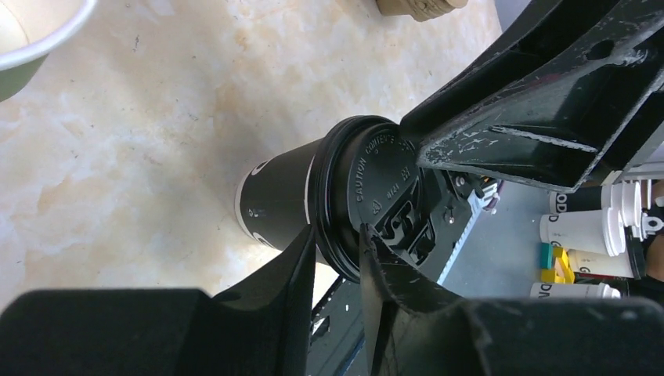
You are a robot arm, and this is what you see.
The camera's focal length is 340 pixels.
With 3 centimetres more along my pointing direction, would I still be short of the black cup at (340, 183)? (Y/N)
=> N
